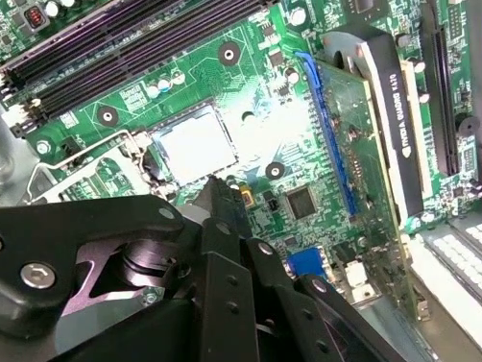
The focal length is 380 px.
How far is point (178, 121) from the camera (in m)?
0.215
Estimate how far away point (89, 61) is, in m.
0.200
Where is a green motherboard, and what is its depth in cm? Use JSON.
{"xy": [236, 107], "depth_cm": 21.6}
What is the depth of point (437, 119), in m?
0.215
